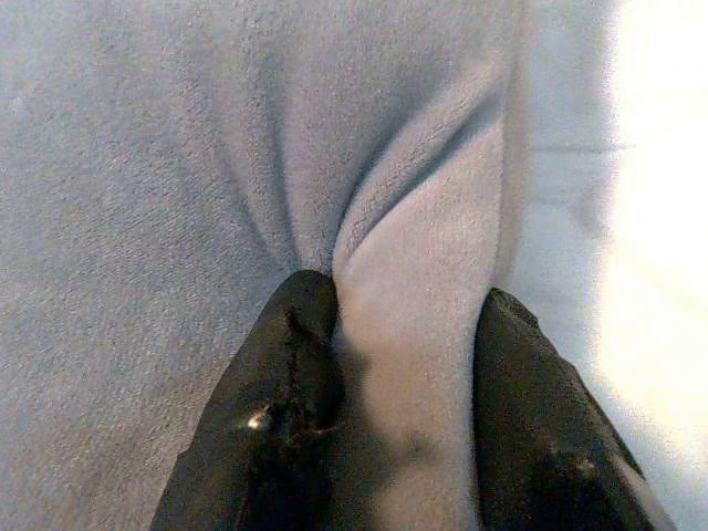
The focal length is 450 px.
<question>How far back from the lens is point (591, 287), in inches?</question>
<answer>about 5.2 inches</answer>
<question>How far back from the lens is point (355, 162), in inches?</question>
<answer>about 3.7 inches</answer>
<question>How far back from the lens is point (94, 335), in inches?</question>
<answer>about 3.7 inches</answer>
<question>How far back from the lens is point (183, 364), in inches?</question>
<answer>about 3.6 inches</answer>
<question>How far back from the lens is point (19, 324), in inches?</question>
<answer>about 3.7 inches</answer>
